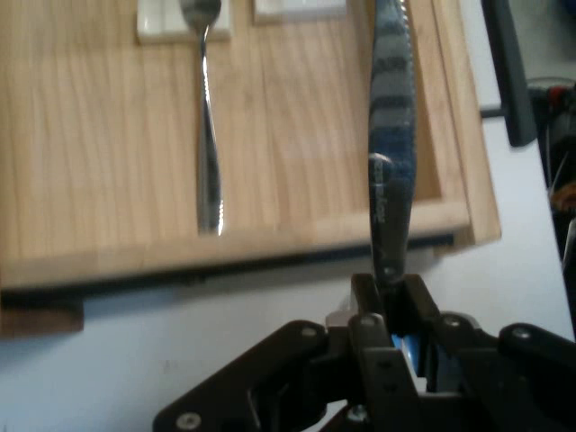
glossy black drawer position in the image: No glossy black drawer visible.
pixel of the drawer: 297,117
